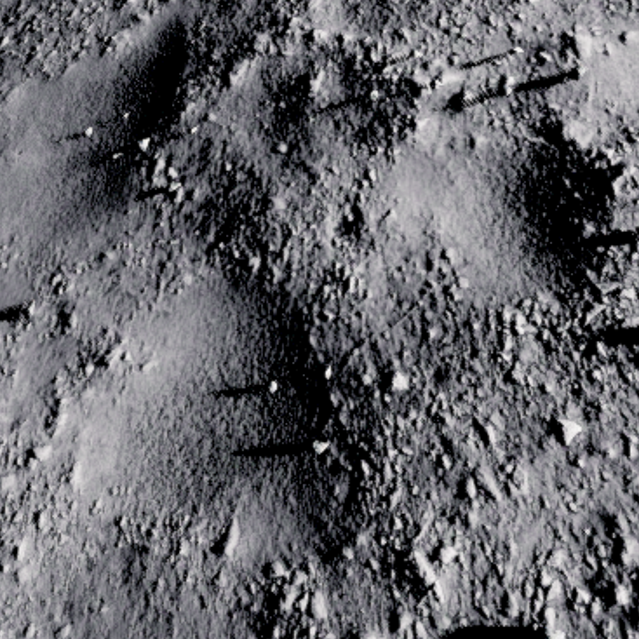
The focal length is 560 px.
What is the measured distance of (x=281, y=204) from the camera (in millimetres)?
2230

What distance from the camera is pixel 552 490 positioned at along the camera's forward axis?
5.54 feet

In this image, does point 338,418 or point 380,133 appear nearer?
point 338,418

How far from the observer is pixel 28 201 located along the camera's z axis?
2.56 m

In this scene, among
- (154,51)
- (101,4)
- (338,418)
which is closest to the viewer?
(338,418)

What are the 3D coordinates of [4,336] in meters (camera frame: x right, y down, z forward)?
(-1.30, 0.06, 2.30)

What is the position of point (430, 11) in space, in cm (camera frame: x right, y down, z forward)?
(52, -144, 242)

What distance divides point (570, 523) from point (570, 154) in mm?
1248

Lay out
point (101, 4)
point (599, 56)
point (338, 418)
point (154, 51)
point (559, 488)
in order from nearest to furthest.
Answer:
point (559, 488), point (338, 418), point (599, 56), point (154, 51), point (101, 4)

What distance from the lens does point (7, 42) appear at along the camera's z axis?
314cm

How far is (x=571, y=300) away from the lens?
1852 millimetres

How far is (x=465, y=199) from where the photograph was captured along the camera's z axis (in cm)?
206

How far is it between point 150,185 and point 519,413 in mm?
1749

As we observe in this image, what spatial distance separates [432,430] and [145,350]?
1083 mm

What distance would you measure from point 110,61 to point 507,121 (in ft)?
6.88

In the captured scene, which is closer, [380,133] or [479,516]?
[479,516]

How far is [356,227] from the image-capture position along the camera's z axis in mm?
2117

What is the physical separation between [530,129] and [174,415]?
170 centimetres

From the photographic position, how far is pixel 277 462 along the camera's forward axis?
1.88 meters

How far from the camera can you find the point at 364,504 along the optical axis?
179 centimetres

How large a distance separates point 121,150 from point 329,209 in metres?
1.12

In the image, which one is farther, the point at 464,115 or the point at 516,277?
the point at 464,115

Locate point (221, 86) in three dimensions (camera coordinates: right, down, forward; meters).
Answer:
(-0.47, -1.14, 2.55)
